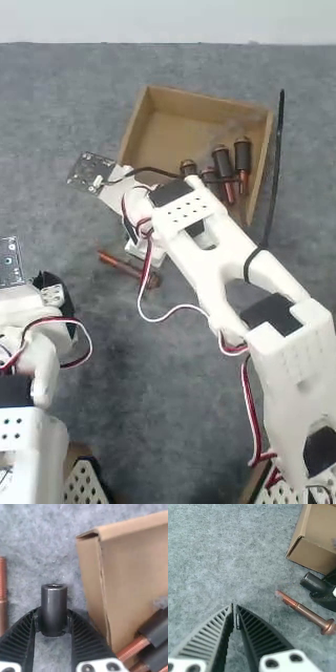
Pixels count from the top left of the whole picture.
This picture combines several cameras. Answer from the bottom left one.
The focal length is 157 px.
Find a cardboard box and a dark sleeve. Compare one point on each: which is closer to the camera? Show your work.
Cardboard box: at (117, 574), depth ≈ 15.0 cm
Dark sleeve: at (53, 609), depth ≈ 11.5 cm
Depths: 11.5 < 15.0
Answer: dark sleeve
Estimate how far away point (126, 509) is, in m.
0.147
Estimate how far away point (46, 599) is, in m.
0.116
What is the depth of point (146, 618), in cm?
16.4
